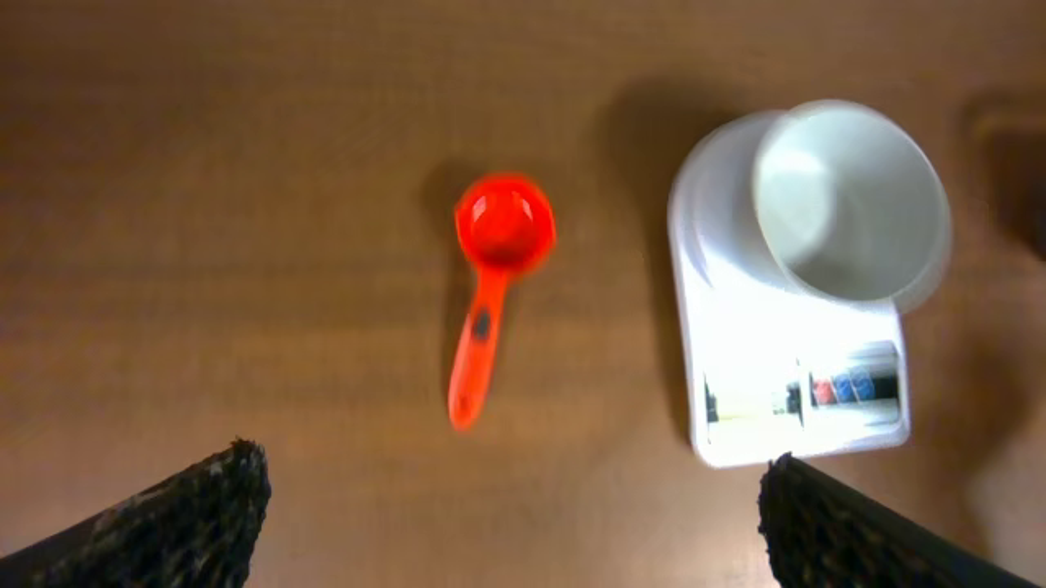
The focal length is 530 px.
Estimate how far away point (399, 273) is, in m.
0.331
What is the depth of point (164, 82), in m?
0.330
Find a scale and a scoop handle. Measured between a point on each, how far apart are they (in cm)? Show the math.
Scale: at (796, 366), depth ≈ 34.0 cm
Scoop handle: at (478, 343), depth ≈ 31.8 cm
Offset across the image ≈ 20.4 cm
Depth offset = 34.0 − 31.8 = 2.2 cm
Straight-line distance = √(offset across the image² + depth offset²) = √(20.4² + 2.2²) = 20.5 cm
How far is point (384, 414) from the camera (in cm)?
31.4
